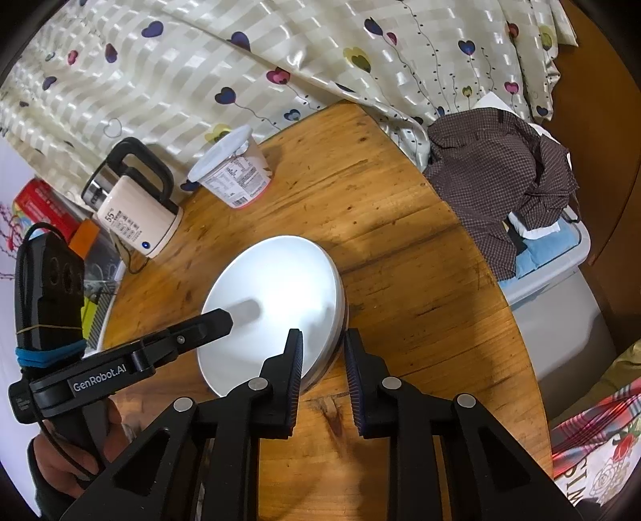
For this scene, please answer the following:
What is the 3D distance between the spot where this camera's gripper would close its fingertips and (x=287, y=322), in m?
0.049

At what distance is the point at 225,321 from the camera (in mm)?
154

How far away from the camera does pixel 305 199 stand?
0.284 m

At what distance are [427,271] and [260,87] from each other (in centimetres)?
51.5

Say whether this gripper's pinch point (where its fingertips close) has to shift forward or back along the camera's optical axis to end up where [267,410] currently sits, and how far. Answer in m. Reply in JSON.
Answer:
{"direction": "back", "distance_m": 0.061}

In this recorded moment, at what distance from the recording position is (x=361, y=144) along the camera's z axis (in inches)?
11.55

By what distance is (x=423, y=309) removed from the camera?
155 mm

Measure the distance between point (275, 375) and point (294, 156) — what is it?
1.170 feet

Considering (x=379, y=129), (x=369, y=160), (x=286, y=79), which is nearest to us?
(x=369, y=160)

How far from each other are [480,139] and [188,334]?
584mm

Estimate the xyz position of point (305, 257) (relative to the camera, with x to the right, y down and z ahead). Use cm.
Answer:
(-0.9, -1.0, 15.6)

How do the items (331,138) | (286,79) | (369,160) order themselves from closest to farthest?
(369,160), (331,138), (286,79)

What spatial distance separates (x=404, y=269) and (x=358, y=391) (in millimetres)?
120

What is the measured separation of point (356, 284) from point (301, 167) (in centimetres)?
21.9

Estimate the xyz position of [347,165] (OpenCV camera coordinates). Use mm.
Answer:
(33, -131, 281)

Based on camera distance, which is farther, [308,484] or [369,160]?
[369,160]

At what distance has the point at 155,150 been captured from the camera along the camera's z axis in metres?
0.405

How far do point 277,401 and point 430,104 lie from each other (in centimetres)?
61.9

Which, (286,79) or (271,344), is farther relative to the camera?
(286,79)

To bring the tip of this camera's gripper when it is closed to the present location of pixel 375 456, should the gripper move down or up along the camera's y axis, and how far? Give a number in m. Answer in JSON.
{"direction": "down", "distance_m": 0.078}

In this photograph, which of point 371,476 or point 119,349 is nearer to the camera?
point 119,349

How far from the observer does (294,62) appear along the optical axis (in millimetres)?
309

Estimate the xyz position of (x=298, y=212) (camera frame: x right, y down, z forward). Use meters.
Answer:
(-0.025, -0.069, 0.276)

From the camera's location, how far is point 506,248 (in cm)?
39.5

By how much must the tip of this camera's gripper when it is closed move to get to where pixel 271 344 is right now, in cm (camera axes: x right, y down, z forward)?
(-3.6, 1.5, 4.0)

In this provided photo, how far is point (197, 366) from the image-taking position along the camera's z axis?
0.231 metres

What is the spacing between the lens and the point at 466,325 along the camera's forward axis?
0.135m
